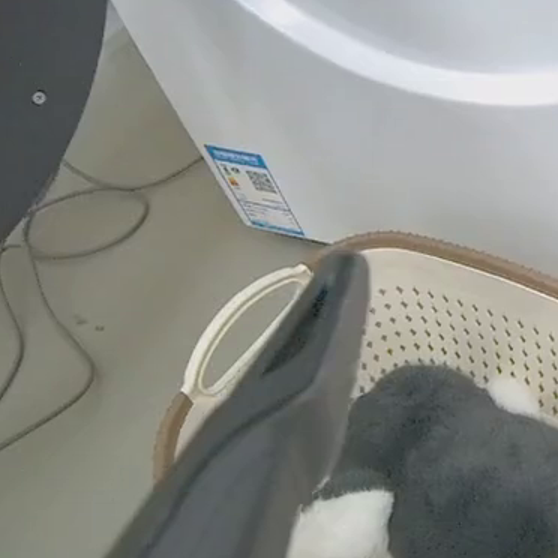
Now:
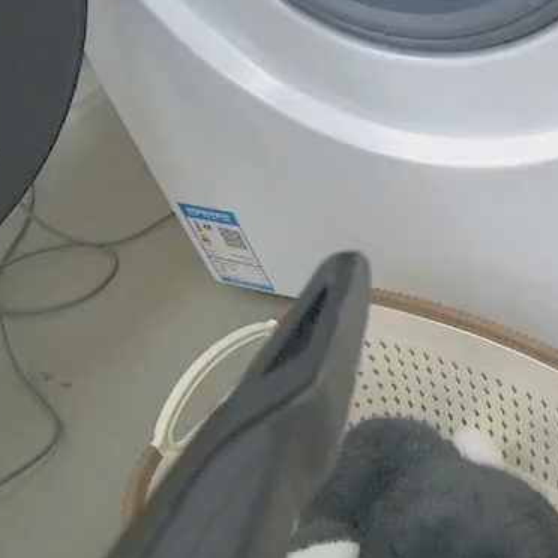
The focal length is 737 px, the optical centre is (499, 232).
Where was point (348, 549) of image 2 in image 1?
[382, 498]
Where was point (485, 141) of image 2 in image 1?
[522, 77]
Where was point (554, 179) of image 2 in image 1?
out of view
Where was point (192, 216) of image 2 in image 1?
[220, 159]
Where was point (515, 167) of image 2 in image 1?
[554, 104]
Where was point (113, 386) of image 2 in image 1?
[145, 331]
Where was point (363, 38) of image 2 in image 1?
out of view
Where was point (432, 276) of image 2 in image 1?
[466, 221]
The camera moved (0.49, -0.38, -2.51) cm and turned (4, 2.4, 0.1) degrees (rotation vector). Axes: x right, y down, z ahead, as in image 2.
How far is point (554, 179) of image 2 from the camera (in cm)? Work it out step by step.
Match in image 1: out of view, so can't triangulate
Depth by eye ≈ 49.2 cm
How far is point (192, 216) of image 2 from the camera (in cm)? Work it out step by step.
Match in image 1: (220, 159)
Lens distortion: small
Corrected for the turn = (220, 159) rotated by (-4, -2.4, -0.1) degrees = (185, 210)
Parallax in x = 185 − 192 = -7 px, too small to triangulate
Depth by eye ≈ 69.1 cm
